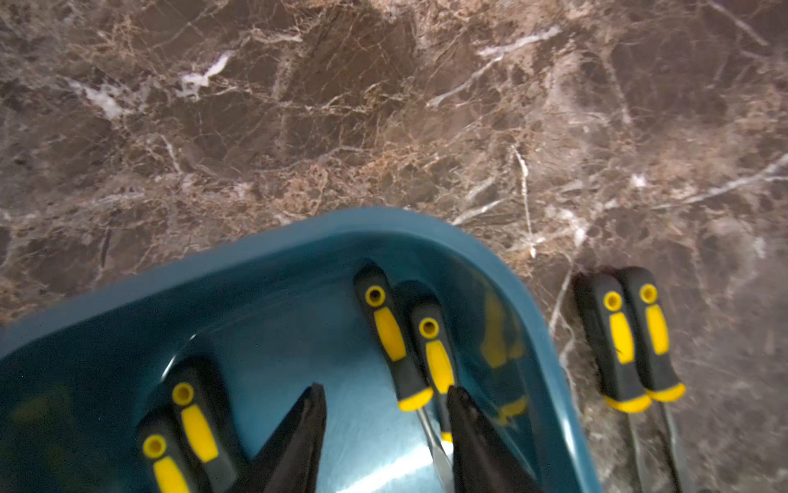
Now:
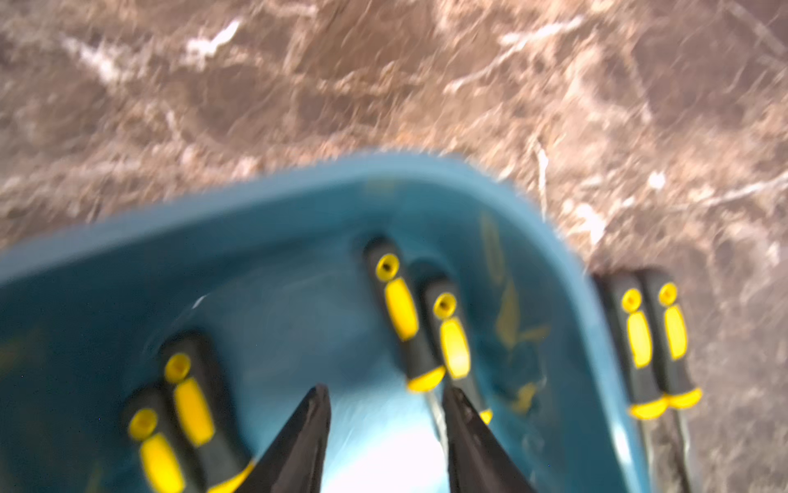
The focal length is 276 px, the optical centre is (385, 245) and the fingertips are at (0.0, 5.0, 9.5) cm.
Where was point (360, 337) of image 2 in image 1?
[353, 358]
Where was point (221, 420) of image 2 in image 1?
[224, 441]
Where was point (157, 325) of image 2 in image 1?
[163, 354]
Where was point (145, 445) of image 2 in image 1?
[157, 466]
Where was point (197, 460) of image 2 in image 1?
[203, 478]
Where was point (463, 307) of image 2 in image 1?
[446, 328]
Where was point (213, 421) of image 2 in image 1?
[217, 442]
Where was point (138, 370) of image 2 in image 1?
[148, 397]
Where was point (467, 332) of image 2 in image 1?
[451, 352]
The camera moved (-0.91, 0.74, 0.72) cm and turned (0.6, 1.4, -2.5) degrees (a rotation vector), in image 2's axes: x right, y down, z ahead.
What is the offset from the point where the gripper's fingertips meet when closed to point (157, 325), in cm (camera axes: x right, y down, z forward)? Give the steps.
Same point in image 1: (163, 354)
Lens distortion: small, but non-square pixels can throw off triangulation
Estimated depth ≈ 11.0 cm
Right of the camera ≈ -9.1 cm
Down from the camera ≈ 3.0 cm
From the fingertips = (right, down, depth) - fingertips = (-9.1, 3.0, 11.0) - (0.0, 5.0, 9.5) = (-9.1, -2.0, 1.5) cm
Between the fingers? no
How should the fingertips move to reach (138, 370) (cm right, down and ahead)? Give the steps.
Same point in image 1: (148, 397)
Lens distortion: small, but non-square pixels can throw off triangulation
Estimated depth ≈ 10.7 cm
Right of the camera ≈ -9.6 cm
Down from the camera ≈ 4.5 cm
From the fingertips = (right, down, depth) - fingertips = (-9.6, 4.5, 10.7) - (0.0, 5.0, 9.5) = (-9.6, -0.5, 1.2) cm
Between the fingers? no
